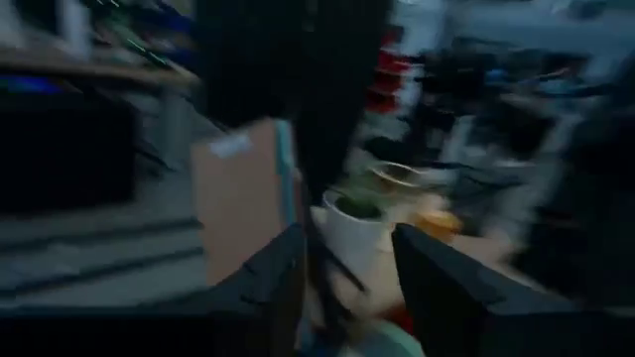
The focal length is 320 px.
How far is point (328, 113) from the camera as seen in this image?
2130 mm

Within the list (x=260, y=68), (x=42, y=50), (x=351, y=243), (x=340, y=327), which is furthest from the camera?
(x=260, y=68)

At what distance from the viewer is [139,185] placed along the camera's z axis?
2.118m

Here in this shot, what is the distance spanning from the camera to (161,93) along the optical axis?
2175 mm

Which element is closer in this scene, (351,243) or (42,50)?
(351,243)

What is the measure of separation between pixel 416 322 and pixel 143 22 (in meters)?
2.927

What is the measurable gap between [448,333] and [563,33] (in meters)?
4.040

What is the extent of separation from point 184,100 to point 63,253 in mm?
2077

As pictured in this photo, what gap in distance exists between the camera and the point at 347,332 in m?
0.304

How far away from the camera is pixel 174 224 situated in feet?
5.987

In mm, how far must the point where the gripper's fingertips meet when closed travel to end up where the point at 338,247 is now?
256

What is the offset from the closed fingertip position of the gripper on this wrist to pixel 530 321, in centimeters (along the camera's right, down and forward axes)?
(2.1, 0.2, -6.2)

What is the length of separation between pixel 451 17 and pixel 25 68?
353.2 centimetres

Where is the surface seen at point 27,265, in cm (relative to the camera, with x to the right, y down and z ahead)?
(-124.6, 35.6, 135.3)

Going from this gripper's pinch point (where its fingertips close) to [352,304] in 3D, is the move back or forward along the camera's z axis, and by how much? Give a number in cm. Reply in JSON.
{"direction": "forward", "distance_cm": 21.6}

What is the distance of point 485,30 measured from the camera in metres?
3.289

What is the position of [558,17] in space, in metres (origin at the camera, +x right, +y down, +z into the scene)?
(2.278, -1.573, 3.036)

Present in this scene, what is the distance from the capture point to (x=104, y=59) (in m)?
1.850

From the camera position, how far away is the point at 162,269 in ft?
4.904

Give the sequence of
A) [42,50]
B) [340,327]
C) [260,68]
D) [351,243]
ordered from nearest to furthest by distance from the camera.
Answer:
[340,327]
[351,243]
[42,50]
[260,68]

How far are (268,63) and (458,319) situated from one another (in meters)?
2.584

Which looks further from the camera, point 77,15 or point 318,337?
point 77,15

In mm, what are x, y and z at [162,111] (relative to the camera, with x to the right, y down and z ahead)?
(-1223, -545, 2478)

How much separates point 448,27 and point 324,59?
80.68 inches

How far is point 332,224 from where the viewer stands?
361mm

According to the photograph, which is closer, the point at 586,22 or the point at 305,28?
the point at 305,28

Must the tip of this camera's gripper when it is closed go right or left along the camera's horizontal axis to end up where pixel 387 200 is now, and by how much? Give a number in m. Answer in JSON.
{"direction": "right", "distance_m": 0.067}
